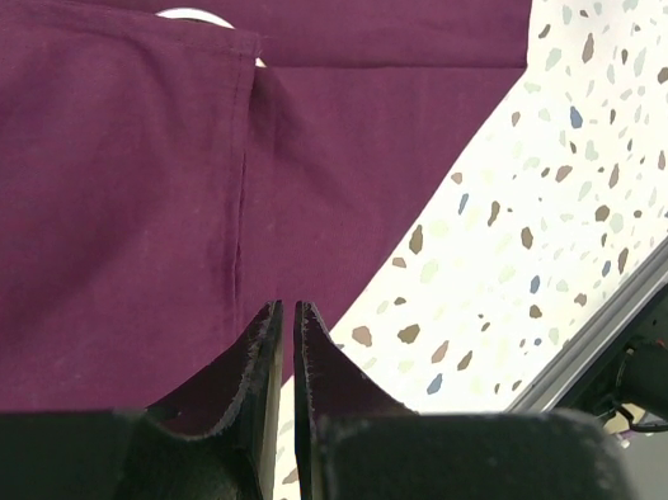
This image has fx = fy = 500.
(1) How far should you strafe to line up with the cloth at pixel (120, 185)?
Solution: Left: 7.1 centimeters
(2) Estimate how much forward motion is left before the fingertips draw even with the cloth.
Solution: 6.4 centimeters
